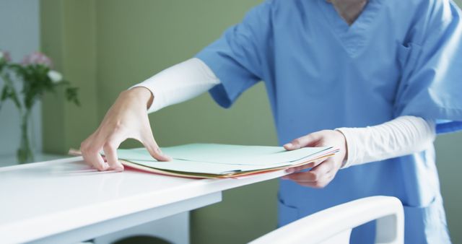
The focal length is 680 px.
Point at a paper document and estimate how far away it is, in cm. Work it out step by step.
Location: (221, 159)
Edges: (121, 161), (333, 152)
Span in the image = sqrt((333 - 121)**2 + (161 - 152)**2) = 212 px
Actual span ~ 29.2 cm
Depth = focal length * actual span / span in the image = 680 * 29.2 / 212 = 93.7 cm
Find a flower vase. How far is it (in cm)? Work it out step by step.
Location: (24, 141)
Edges: (24, 162), (26, 110)
Span in the image = sqrt((26 - 24)**2 + (162 - 110)**2) = 52 px
Actual span ~ 16.9 cm
Depth = focal length * actual span / span in the image = 680 * 16.9 / 52 = 221.0 cm
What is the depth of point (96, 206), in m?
0.737
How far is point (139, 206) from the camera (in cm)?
76.7
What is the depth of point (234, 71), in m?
1.326
